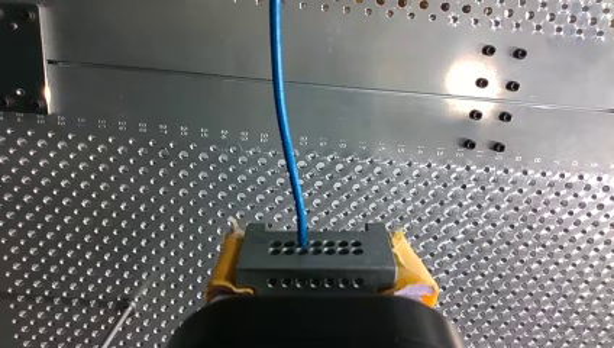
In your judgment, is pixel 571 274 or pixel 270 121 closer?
pixel 270 121

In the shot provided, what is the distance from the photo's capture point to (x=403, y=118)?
0.433 m

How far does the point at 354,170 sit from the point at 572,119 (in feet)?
0.727

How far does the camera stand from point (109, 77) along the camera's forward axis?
1.371 ft

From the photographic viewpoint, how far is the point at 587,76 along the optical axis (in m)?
0.422

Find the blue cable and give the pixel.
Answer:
(284, 123)

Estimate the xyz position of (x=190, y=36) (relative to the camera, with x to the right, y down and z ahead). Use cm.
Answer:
(-11.0, -13.9, 40.7)

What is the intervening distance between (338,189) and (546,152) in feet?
0.703

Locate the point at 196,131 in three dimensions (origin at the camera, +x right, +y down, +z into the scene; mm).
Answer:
(-112, -55, 434)

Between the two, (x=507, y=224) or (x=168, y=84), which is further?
(x=507, y=224)

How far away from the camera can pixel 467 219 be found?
0.467 metres

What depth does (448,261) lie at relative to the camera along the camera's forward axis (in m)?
0.482

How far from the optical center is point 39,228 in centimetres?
46.5

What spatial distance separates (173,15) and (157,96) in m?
0.077

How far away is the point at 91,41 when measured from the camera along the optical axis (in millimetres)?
408

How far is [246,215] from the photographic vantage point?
46.2 centimetres

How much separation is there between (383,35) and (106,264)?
0.374m
